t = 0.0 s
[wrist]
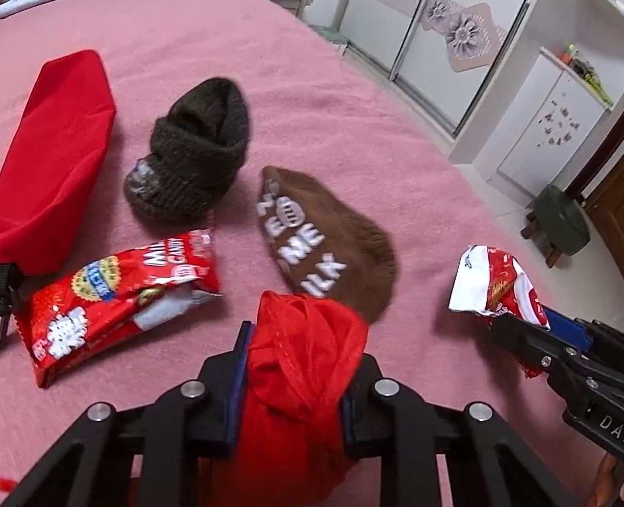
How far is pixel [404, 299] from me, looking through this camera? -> 16.9cm.
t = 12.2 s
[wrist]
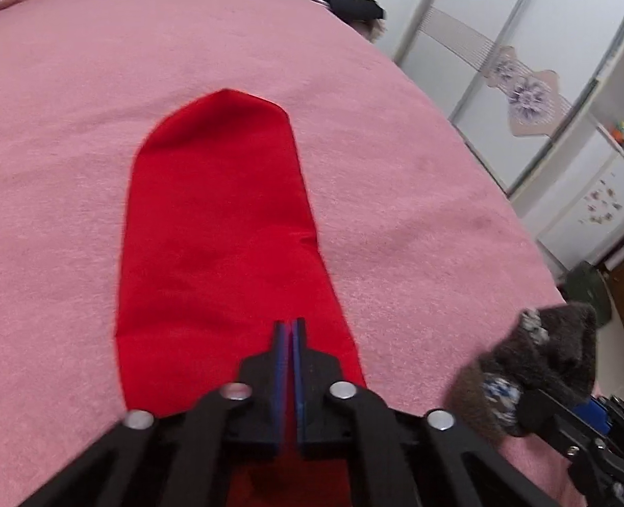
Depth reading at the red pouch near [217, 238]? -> 12.8cm.
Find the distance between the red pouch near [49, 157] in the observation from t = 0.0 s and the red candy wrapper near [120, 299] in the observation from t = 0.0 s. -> 12.0cm.
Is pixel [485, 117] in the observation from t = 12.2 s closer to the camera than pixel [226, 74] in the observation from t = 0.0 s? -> No.
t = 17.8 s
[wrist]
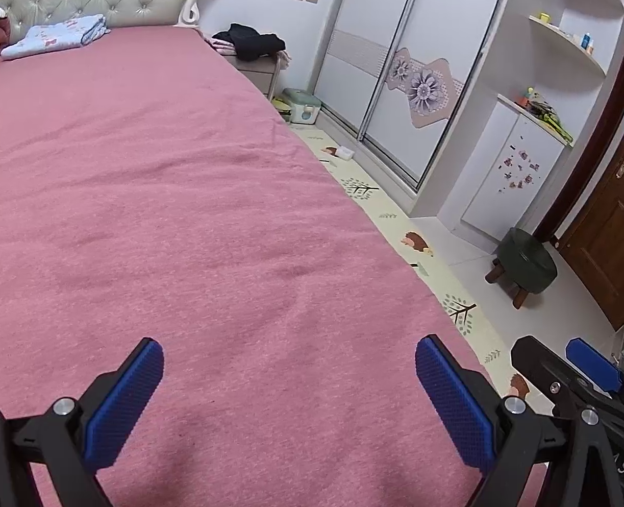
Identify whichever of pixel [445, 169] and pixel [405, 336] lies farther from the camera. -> Pixel [445, 169].
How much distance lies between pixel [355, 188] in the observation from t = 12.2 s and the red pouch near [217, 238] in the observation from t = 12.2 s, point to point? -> 11.5cm.
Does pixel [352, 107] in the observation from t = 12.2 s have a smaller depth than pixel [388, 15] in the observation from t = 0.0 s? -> Yes.
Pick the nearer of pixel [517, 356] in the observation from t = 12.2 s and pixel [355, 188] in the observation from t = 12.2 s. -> Pixel [517, 356] in the observation from t = 12.2 s.
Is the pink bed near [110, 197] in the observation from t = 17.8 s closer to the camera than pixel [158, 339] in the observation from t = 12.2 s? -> No.
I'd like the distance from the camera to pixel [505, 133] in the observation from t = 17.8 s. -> 114.0cm.
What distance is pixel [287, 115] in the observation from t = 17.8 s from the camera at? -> 187.4cm.
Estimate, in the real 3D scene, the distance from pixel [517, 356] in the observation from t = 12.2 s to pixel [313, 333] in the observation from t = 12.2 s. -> 9.5cm.
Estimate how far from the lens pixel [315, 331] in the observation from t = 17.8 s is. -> 22.2cm.
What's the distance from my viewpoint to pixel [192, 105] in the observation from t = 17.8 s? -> 46.4cm.
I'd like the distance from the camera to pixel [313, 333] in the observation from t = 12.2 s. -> 12.1cm.
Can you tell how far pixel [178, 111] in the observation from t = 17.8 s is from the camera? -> 43.5cm.
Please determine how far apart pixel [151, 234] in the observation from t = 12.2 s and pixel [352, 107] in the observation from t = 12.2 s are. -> 24.6cm.
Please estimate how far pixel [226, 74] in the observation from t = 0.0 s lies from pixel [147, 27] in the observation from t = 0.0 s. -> 22.8cm.
